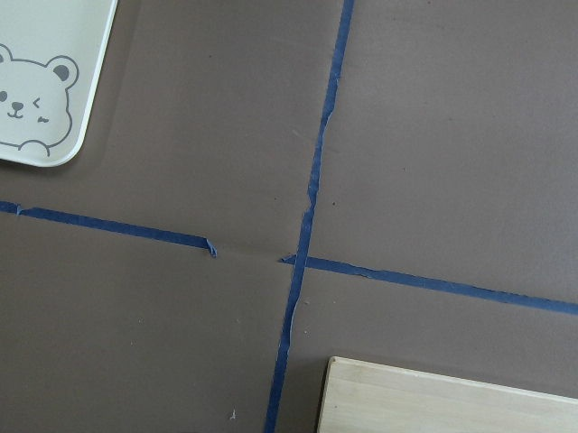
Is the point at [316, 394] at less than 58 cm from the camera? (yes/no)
Yes.
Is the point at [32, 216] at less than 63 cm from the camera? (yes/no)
Yes.
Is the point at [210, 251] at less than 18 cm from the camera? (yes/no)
No.
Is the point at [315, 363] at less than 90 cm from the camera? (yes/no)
Yes.
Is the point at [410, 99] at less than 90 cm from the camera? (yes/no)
Yes.
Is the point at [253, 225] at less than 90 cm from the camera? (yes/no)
Yes.
